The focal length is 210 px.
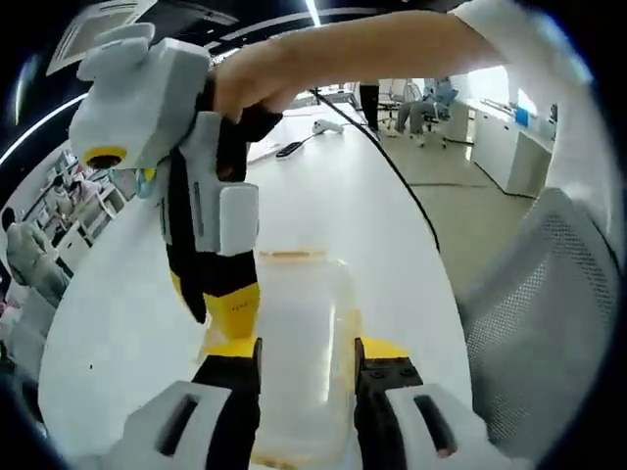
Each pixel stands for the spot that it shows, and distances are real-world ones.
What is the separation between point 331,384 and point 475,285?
19.1 cm

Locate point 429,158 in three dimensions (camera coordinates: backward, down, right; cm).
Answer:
(-219.6, -108.0, 151.6)

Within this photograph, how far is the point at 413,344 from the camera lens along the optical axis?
0.176 m

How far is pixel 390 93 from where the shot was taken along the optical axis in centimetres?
312.1

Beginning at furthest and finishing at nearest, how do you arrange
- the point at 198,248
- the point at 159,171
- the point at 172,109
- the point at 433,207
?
the point at 433,207 → the point at 159,171 → the point at 198,248 → the point at 172,109

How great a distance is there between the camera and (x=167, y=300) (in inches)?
10.64

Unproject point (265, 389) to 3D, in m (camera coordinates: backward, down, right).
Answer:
(-0.168, 0.149, -0.046)

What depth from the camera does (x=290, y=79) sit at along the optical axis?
0.095 metres

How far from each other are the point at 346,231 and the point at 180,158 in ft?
0.826

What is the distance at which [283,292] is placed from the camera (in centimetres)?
25.3

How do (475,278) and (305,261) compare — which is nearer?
(475,278)

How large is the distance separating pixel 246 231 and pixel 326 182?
0.366 meters

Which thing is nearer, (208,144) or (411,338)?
(208,144)

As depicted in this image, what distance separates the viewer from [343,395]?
15.4cm

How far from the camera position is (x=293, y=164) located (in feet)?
1.784

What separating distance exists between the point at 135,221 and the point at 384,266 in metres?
0.775

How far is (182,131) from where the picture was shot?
0.242 ft

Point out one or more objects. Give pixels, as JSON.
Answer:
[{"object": "white worktop", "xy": [118, 323]}]
